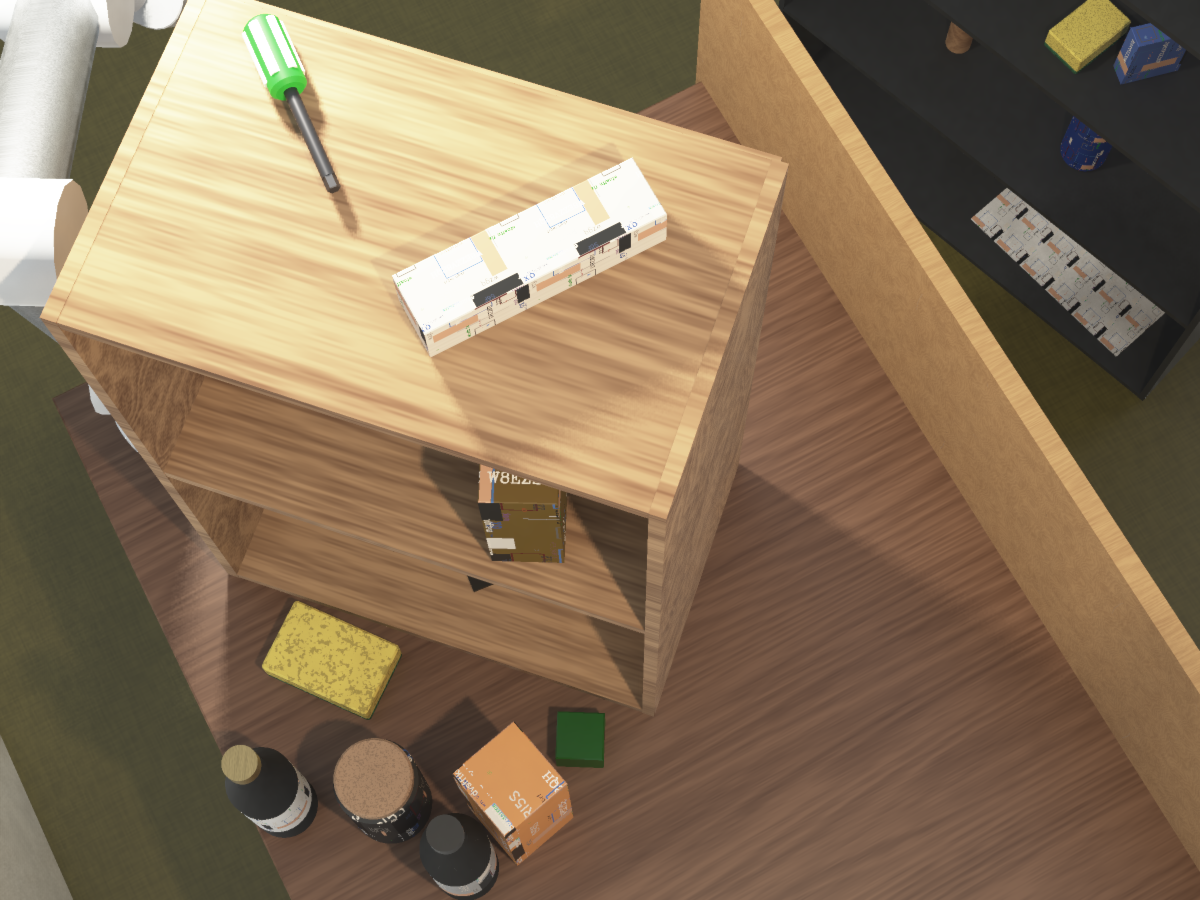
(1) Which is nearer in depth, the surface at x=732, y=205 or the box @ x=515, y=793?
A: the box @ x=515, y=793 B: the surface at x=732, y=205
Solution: B
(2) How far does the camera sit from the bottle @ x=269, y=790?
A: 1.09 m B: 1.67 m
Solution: B
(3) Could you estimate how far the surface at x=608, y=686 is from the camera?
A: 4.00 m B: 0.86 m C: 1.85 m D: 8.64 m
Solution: C
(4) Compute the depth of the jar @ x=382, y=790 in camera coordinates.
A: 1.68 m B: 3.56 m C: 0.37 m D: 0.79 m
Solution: A
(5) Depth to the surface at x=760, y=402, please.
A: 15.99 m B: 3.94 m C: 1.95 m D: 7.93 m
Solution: C
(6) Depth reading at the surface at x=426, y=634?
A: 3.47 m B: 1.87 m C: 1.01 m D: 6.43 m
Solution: B
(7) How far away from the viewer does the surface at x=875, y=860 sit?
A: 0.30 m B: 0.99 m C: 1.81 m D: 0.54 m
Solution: C
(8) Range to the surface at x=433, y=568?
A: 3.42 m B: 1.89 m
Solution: B
